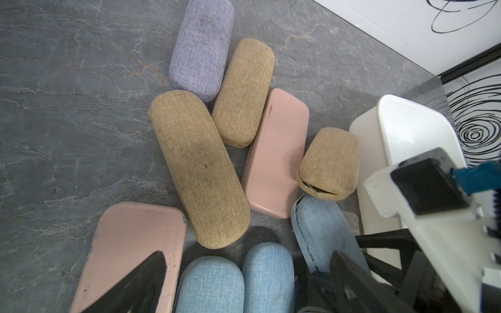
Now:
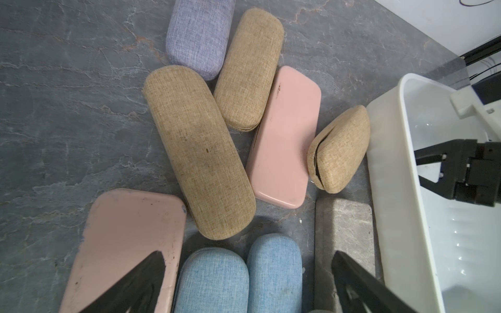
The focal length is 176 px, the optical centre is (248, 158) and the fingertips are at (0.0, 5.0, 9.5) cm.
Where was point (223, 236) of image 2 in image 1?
[220, 245]
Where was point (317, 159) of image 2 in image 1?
[306, 172]
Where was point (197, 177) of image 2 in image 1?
[197, 190]
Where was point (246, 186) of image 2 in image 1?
[242, 198]
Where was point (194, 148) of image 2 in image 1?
[194, 164]
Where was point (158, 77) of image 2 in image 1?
[163, 101]
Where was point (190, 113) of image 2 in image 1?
[190, 132]
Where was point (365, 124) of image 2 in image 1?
[350, 140]
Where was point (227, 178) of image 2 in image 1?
[224, 191]
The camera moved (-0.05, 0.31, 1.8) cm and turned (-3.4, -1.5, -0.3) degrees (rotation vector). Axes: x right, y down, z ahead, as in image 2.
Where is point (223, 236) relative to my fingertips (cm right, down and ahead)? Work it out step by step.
In image 1: (220, 245)
Lens distortion: small
With the camera's turn undone = (220, 245) rotated by (3.4, 1.5, 0.3) degrees = (225, 232)
Shift in y = 232 - 236 = -4 px, too small to triangulate
Depth ≈ 15.8 cm
Right of the camera ≈ -2.3 cm
Down from the camera ≈ 6.6 cm
Offset = (right, down, depth) - fingertips = (-2.3, 6.6, 15.8) - (0.0, 5.0, 9.5) = (-2.3, 1.6, 6.3) cm
Would closing now pinch that exact spot? no
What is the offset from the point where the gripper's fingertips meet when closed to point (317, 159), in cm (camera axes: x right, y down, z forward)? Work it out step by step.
In image 1: (306, 172)
Lens distortion: small
With the camera's turn undone = (306, 172) rotated by (3.4, 1.5, 0.3) degrees = (311, 162)
Shift in x = 311 - 317 = -6 px, too small to triangulate
Depth ≈ 18.2 cm
Right of the camera = (x - centre x) * depth / focal length = (317 - 248) * 18.2 / 176 = 7.1 cm
Down from the camera = (y - centre y) * depth / focal length = (159 - 158) * 18.2 / 176 = 0.1 cm
Offset = (right, down, depth) - fingertips = (7.1, 0.1, 18.2) - (0.0, 5.0, 9.5) = (7.1, -4.9, 8.7) cm
Would closing now pinch that exact spot? no
